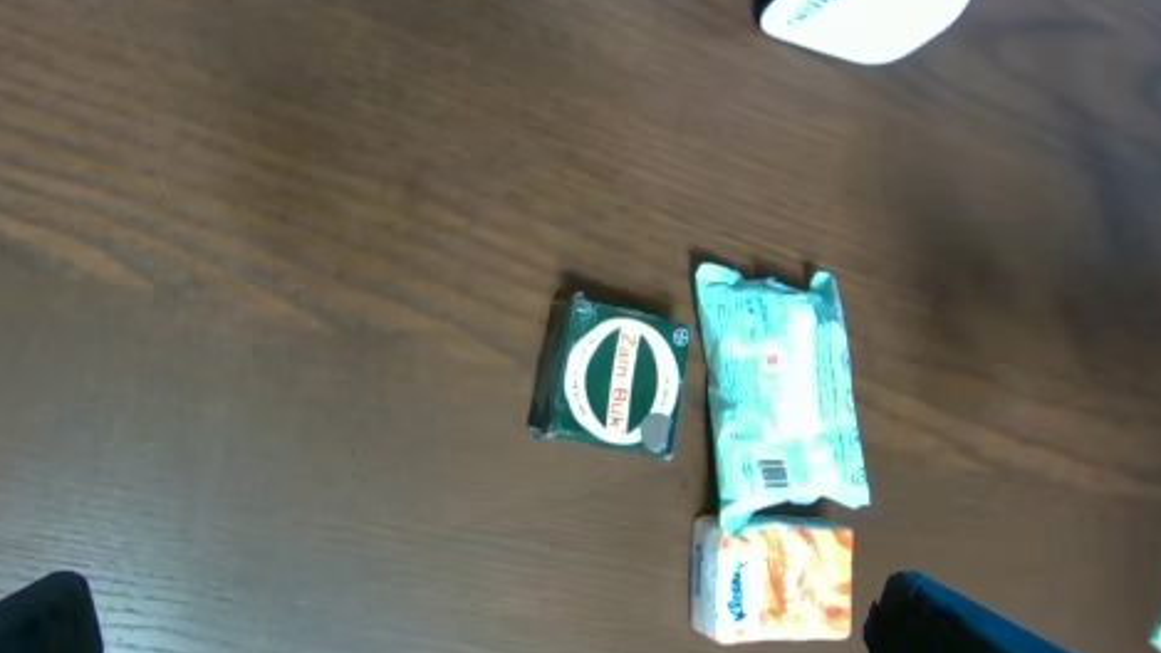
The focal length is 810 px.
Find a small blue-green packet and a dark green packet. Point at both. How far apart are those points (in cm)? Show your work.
Small blue-green packet: pixel (781, 394), depth ~ 37.4 cm
Dark green packet: pixel (615, 349), depth ~ 35.8 cm
Difference across the image ~ 8.3 cm
Depth difference = 37.4 - 35.8 = 1.6 cm
Straight-line distance = sqrt(difference across the image**2 + depth difference**2) = sqrt(8.3**2 + 1.6**2) = 8.5 cm
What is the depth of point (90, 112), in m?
0.322
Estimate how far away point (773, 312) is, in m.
0.376
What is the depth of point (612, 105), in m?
0.391
